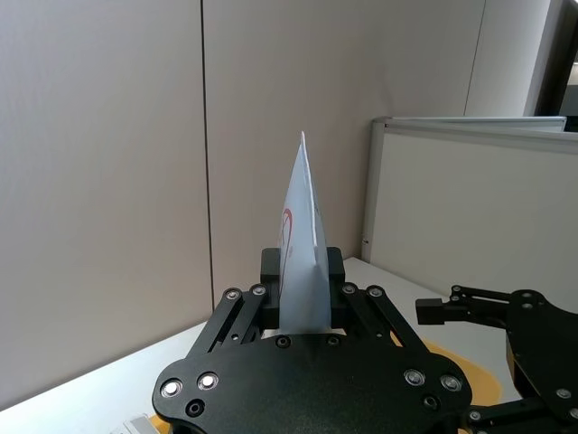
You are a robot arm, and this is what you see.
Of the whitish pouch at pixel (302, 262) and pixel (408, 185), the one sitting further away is pixel (408, 185).
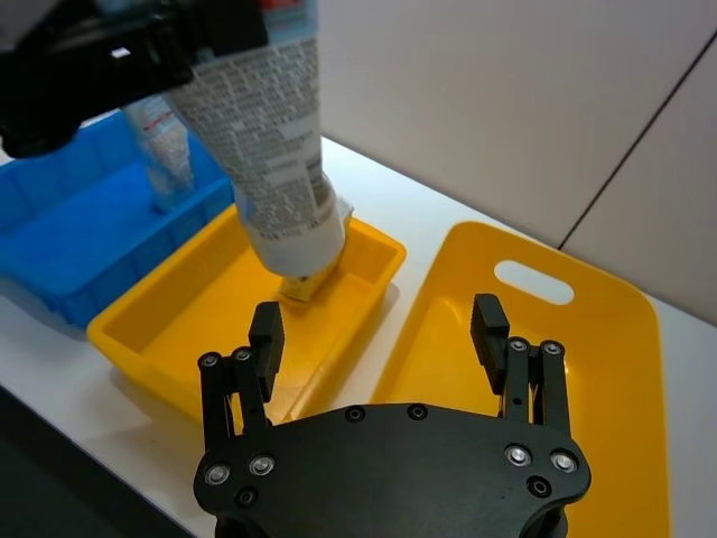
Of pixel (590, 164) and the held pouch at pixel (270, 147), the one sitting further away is pixel (590, 164).
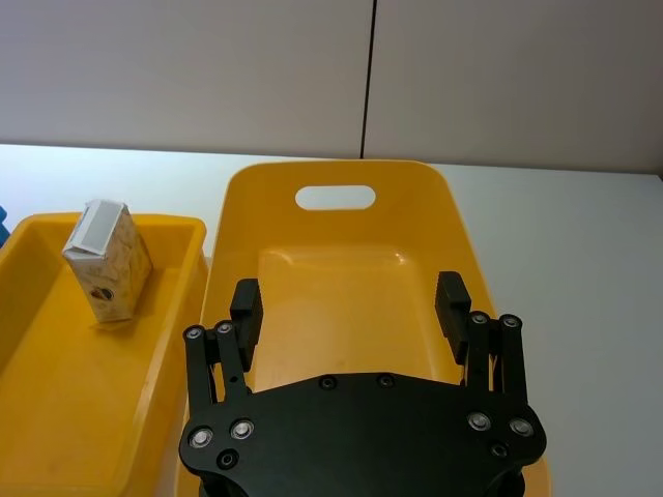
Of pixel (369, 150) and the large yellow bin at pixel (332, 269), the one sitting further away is pixel (369, 150).
